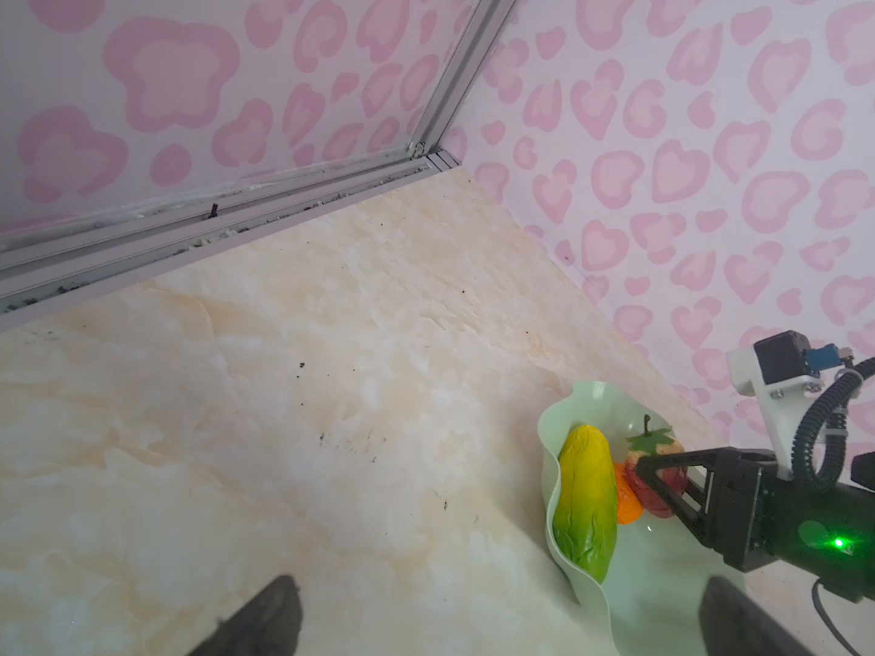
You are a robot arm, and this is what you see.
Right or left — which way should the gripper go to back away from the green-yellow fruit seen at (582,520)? left
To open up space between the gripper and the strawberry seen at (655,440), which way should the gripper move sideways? left
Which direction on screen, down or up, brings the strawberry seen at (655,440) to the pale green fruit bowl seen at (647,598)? down
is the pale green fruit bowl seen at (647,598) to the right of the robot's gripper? Yes.
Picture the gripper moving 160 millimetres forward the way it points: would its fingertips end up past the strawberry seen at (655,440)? No.
